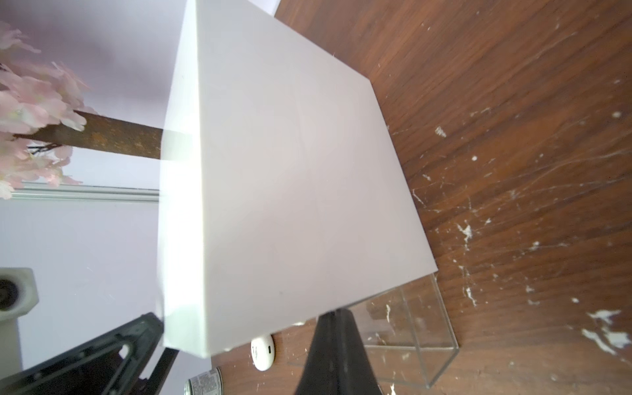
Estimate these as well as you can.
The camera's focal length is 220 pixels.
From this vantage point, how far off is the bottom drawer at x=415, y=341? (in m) 0.166 metres.
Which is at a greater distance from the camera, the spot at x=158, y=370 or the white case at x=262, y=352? The white case at x=262, y=352.
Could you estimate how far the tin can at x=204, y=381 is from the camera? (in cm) 47.4 centimetres.
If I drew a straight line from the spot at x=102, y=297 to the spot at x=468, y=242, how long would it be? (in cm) 80.2 centimetres.
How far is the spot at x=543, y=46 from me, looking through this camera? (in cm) 12.2 centimetres.
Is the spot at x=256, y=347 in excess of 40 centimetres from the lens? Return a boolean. False
